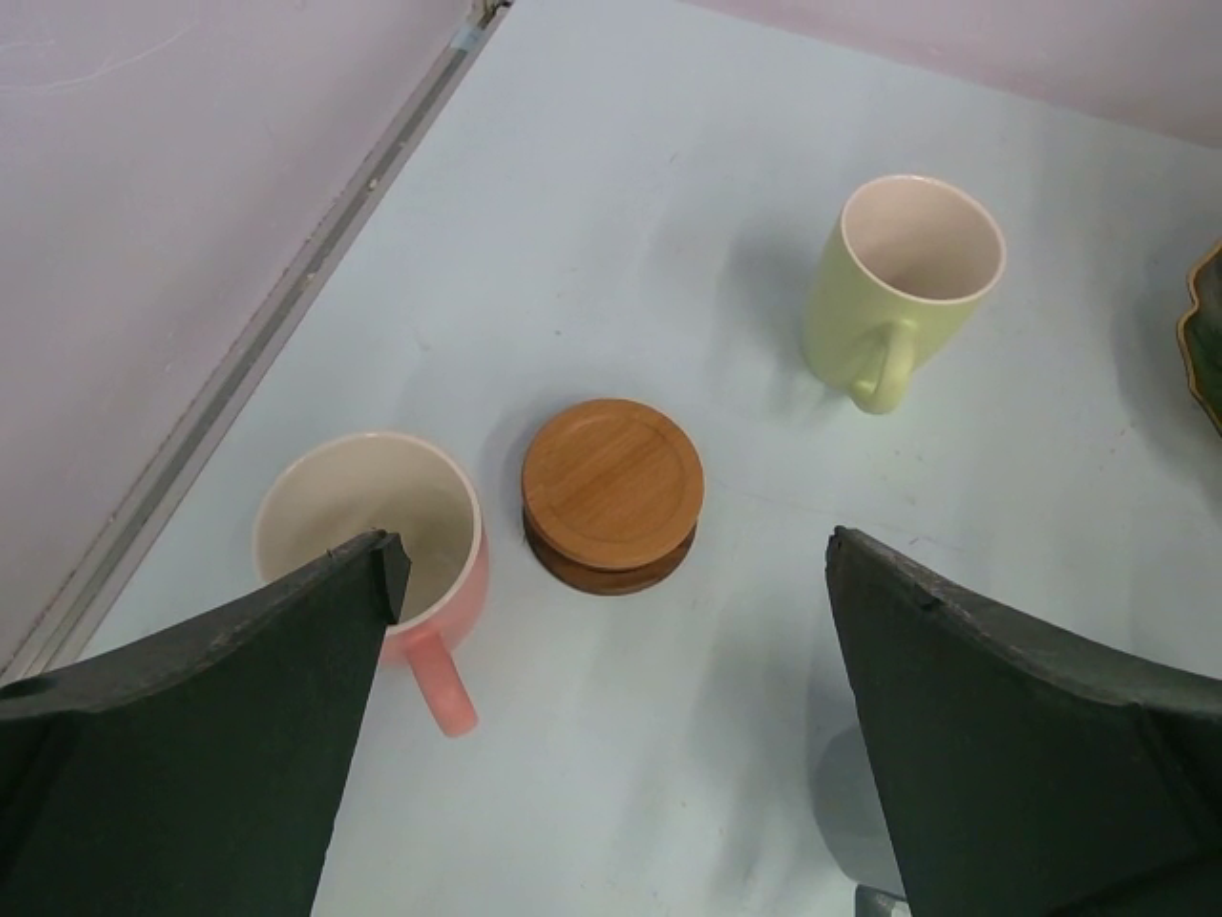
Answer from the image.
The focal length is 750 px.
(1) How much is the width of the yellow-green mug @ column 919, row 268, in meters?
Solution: Probably around 0.077 meters.
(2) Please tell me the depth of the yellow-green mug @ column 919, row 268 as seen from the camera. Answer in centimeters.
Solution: Approximately 40.4 centimeters.
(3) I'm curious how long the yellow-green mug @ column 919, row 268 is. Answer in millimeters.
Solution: 118 millimeters or so.
